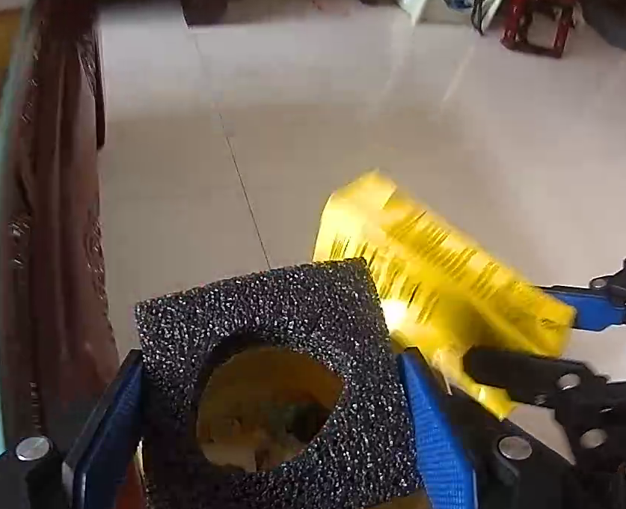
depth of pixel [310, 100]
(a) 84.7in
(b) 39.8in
(b)
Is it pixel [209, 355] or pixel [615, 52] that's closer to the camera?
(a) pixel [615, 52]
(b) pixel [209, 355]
(b)
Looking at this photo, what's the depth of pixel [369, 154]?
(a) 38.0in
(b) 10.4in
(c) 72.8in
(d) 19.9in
(a)
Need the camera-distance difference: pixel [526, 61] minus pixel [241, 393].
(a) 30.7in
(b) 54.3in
(b)
